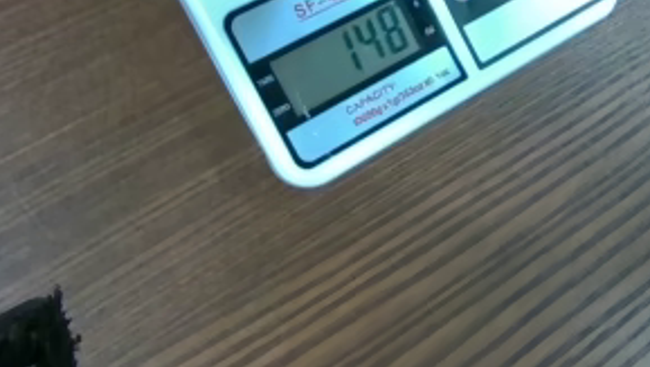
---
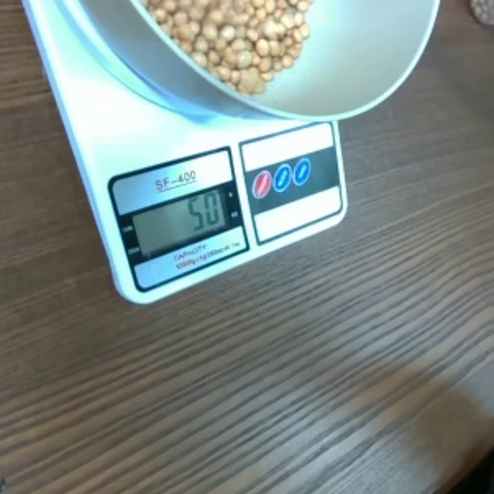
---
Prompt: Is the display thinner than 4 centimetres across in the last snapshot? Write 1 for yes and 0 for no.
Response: 1

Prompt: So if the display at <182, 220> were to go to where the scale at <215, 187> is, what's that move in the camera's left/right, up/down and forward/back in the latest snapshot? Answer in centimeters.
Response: right 1.5 centimetres, then up 1.7 centimetres, then forward 0.7 centimetres

